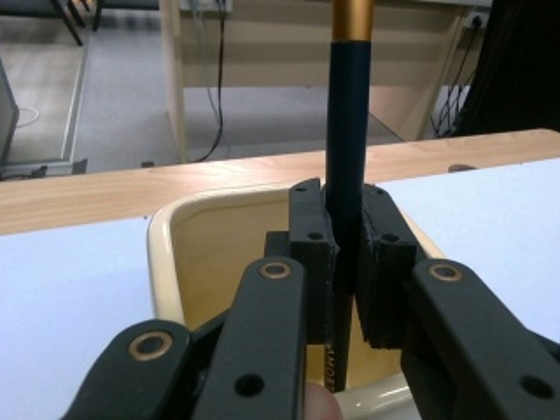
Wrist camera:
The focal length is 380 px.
Prompt: If I'm looking through this camera, how far away is the spot at pixel (438, 123) in feet?
Response: 5.8 ft

Prompt: If I'm looking through this camera, how far away is the spot at pixel (371, 266) in feet?
Response: 0.3 ft

Prompt: If I'm looking through this camera, how far away is the spot at pixel (303, 179) in feet?
Response: 1.3 ft

